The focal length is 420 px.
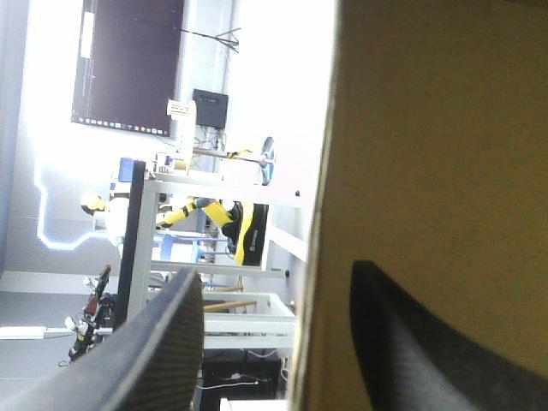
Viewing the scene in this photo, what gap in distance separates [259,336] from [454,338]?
1990mm

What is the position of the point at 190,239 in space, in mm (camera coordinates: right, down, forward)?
(-921, 631, 4854)

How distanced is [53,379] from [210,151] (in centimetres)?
348.1

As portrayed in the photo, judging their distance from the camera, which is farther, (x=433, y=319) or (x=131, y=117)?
(x=131, y=117)

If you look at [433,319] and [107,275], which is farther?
[107,275]

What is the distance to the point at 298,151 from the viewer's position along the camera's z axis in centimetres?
301.2

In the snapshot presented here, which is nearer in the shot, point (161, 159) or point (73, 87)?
point (161, 159)

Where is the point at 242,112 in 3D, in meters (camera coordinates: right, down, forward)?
(-0.322, -0.822, 4.835)

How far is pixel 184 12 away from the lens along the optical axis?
210.25 inches

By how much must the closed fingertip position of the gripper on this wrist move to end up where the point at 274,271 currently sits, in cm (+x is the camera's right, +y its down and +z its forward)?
(2.3, 57.5, 283.5)

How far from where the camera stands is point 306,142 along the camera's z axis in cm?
288.9

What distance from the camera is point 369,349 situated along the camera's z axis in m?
0.101

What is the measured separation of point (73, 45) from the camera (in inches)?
200.99

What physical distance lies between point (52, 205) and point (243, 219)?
3204mm

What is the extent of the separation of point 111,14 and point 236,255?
3.581 m

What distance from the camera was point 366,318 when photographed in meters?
0.102

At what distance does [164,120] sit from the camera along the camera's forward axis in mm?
5432

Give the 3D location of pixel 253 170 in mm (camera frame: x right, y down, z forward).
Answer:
(-158, -120, 3735)

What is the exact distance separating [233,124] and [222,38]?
1.148 metres

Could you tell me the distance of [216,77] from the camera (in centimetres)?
553.1

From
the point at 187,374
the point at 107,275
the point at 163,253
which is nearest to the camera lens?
the point at 187,374

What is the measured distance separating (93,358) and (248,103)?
183.16 inches

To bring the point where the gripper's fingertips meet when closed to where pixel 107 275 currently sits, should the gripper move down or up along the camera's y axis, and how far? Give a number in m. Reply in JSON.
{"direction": "down", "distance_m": 0.490}

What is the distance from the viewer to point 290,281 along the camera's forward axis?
2.786m

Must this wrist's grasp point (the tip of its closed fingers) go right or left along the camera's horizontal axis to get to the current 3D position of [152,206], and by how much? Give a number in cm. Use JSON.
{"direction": "left", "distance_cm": 47.2}

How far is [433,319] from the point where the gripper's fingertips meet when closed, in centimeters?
4.7

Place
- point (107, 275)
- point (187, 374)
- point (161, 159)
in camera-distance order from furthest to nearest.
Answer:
point (161, 159), point (107, 275), point (187, 374)
